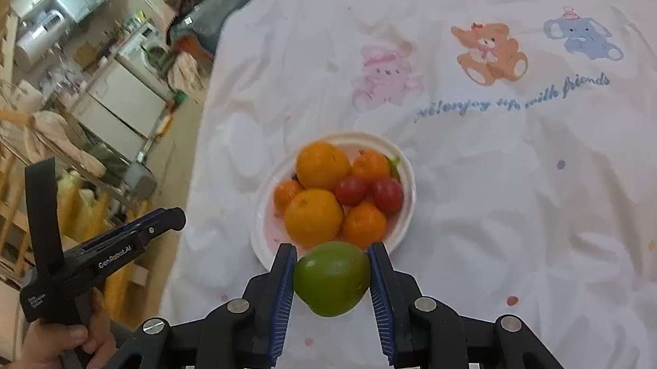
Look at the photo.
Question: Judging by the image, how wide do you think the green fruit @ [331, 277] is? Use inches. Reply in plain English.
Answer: Around 1.2 inches, I'd say.

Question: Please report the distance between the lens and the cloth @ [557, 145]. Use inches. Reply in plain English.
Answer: Estimated at 8.8 inches.

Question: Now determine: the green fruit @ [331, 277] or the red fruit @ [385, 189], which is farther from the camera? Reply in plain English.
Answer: The red fruit, it's more distant.

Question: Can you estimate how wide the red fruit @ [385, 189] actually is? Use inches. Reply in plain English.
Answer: It measures about 1.2 inches.

